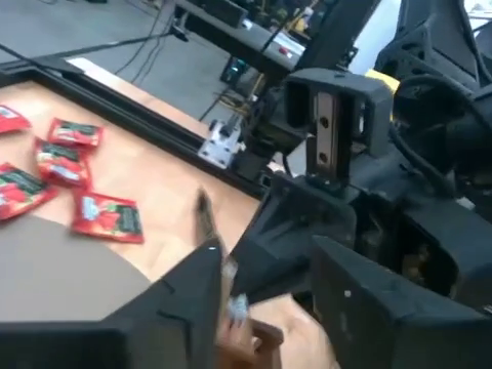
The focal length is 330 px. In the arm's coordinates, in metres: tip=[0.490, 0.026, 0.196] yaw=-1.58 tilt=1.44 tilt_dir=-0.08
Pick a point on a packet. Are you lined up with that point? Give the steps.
Packet: pixel (2, 191)
Going straight down, the gripper lands: below the image
Offset right in the image ≈ -0.166 m
Offset up in the image ≈ 0.185 m
Image right, in the arm's axes = (cos(yaw), sin(yaw)) = (cos(-1.58), sin(-1.58)) = (-0.009, -1.000)
Image up, in the arm's axes = (-sin(yaw), cos(yaw)) = (1.000, -0.009)
Move = offset right · image right + offset up · image up = -0.166 · (-0.009, -1.000) + 0.185 · (1.000, -0.009) = (0.186, 0.164) m
Target = tip + move = (0.490, 0.026) + (0.186, 0.164) = (0.676, 0.190) m
Distance to move = √(0.186² + 0.164²) = 0.248 m
Lined up (within 0.02 m)? 0.248 ≥ 0.02, so no
